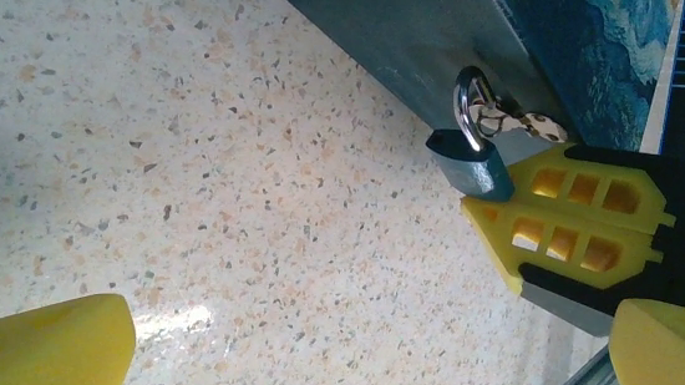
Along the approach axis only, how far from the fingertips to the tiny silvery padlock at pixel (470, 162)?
6.5 cm
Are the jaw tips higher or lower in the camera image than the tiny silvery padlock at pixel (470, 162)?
Lower
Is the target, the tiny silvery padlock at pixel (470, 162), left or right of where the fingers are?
Right
